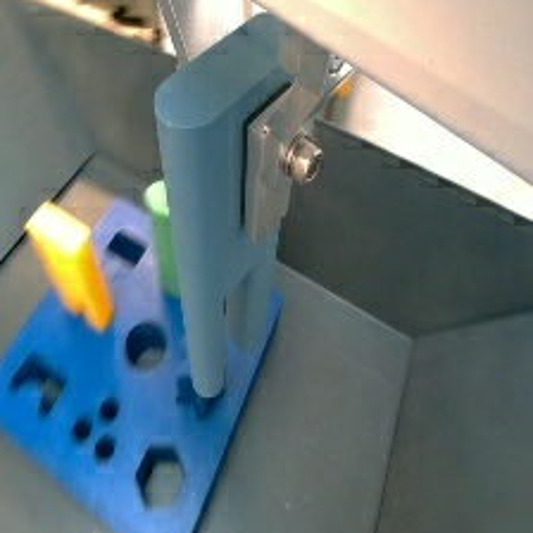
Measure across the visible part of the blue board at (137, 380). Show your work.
Real span ≈ 22.7 cm
Endpoints: (35, 311), (229, 441)
Apparent span = √((229 - 35)² + (441 - 311)²) = 234 px
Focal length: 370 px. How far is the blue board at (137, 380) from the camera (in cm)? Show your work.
Depth = focal length · real span / apparent span = 370 · 22.7 / 234 = 35.9 cm
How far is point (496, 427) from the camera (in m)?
0.32
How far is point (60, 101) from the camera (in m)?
0.54
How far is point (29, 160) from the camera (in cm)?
51.0
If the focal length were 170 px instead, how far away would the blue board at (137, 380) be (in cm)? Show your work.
Depth = focal length · real span / apparent span = 170 · 22.7 / 234 = 16.5 cm
